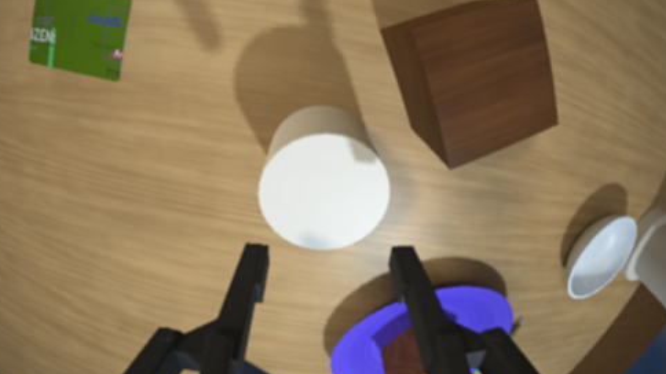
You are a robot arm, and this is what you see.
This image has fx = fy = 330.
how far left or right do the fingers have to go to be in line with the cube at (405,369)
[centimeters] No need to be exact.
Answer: Looks like 7 centimetres to the right.
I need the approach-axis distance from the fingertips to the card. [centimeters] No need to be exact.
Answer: That'd be 8 centimetres.
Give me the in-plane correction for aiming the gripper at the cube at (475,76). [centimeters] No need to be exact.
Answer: Approximately 6 centimetres to the right and 6 centimetres up.
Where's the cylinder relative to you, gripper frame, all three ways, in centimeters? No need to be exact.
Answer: About 0 centimetres to the left, 2 centimetres up and 3 centimetres forward.
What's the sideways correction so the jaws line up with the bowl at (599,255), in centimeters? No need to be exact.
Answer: Around 28 centimetres to the right.
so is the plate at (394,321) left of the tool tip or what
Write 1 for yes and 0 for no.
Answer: 0
